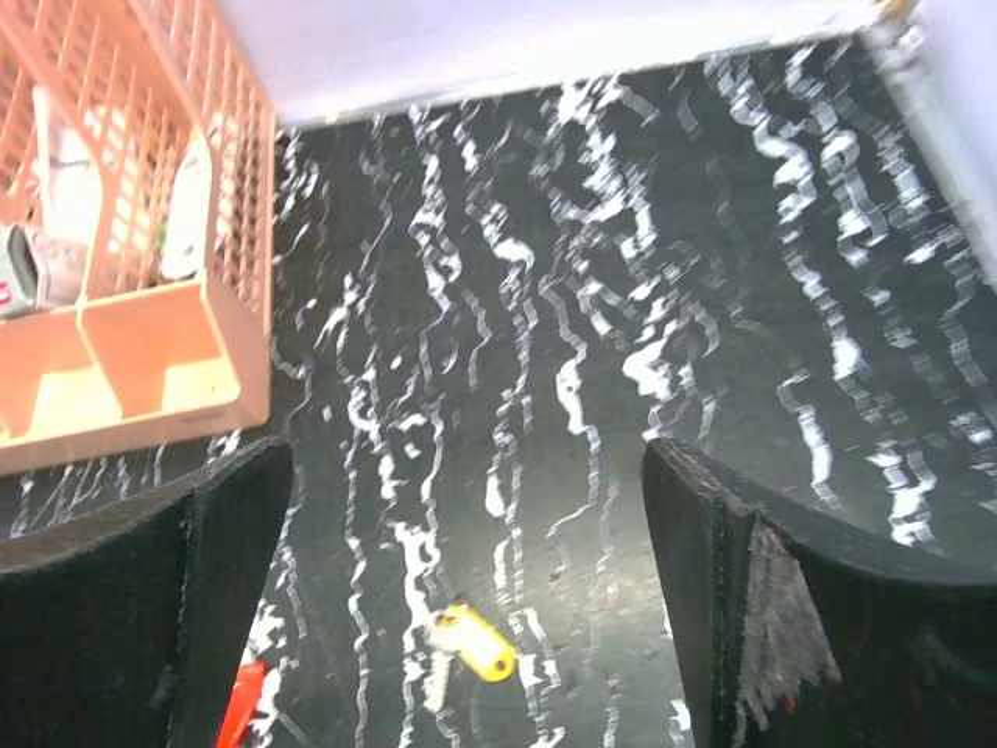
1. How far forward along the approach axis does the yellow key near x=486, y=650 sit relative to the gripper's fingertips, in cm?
Around 1.9 cm forward.
